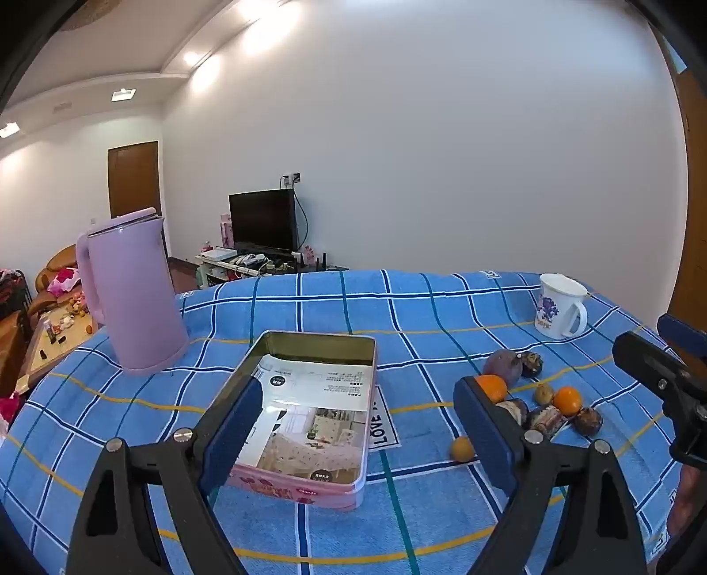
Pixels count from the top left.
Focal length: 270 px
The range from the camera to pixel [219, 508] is 6 inches.
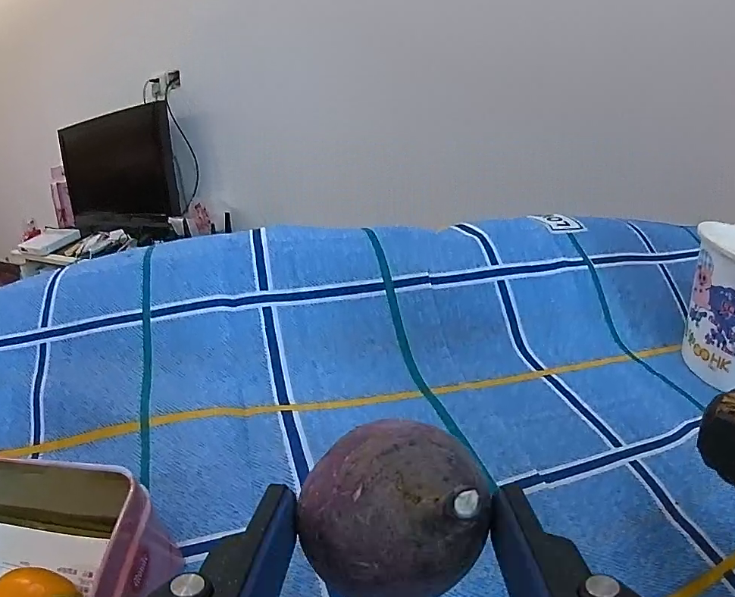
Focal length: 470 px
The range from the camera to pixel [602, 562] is 6 inches.
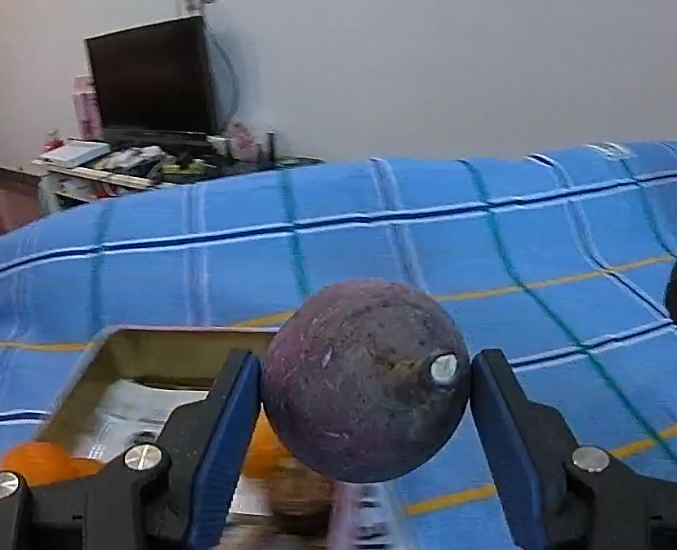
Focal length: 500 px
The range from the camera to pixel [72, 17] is 82 inches.
